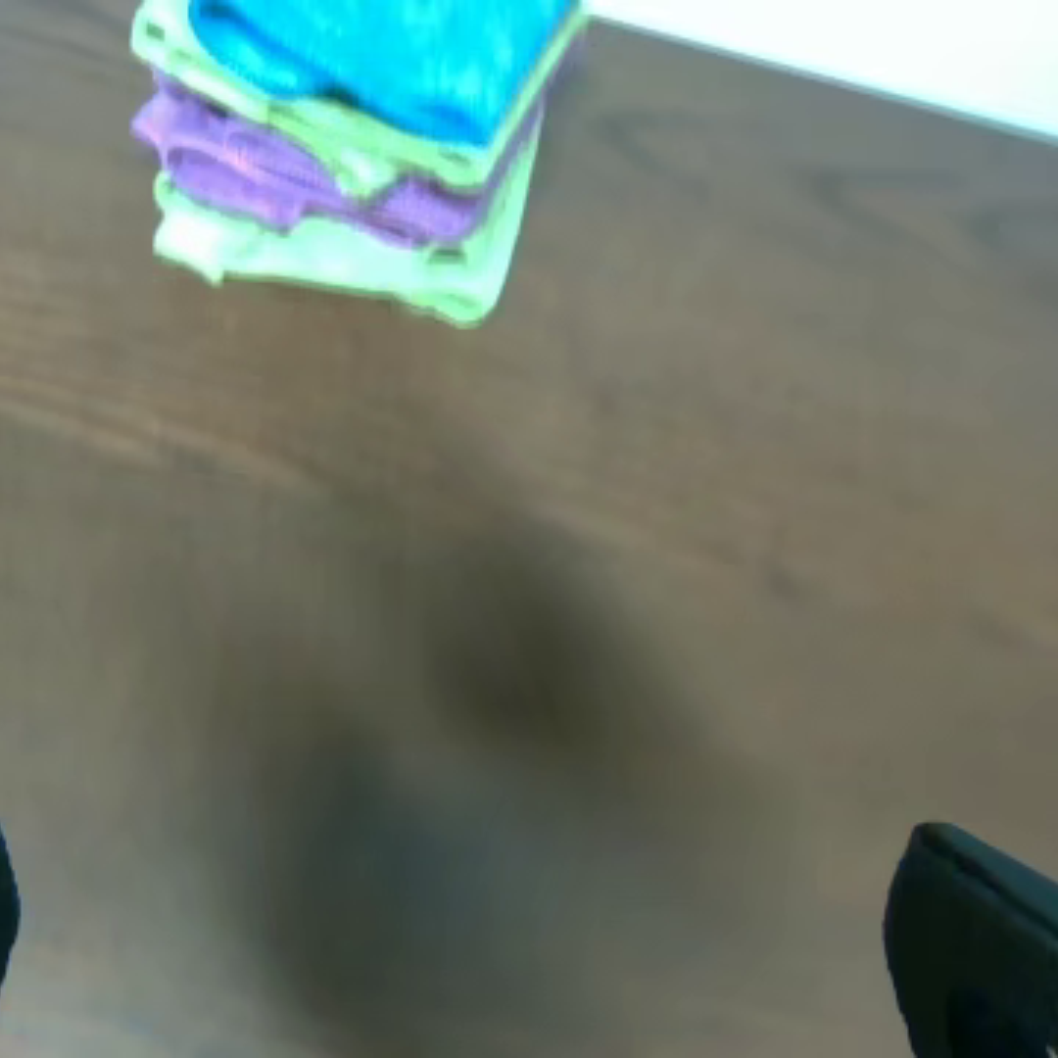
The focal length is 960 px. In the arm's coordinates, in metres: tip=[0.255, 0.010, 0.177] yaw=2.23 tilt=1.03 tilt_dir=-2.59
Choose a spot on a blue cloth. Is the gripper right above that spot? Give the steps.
Blue cloth: pixel (424, 60)
Spot straight below the gripper: (300, 1026)
Offset right in the image ≈ 0.009 m
Offset up in the image ≈ 0.276 m
Image right, in the arm's axes = (cos(yaw), sin(yaw)) = (cos(2.23), sin(2.23)) = (-0.612, 0.790)
Image up, in the arm's axes = (-sin(yaw), cos(yaw)) = (-0.790, -0.612)
Move = offset right · image right + offset up · image up = 0.009 · (-0.612, 0.790) + 0.276 · (-0.790, -0.612) = (-0.224, -0.162) m
New position = tip + move = (0.255, 0.010) + (-0.224, -0.162) = (0.031, -0.152) m
Distance to move = √((-0.224)² + (-0.162)²) = 0.276 m
Lined up (within 0.02 m)? 0.276 ≥ 0.02, so no
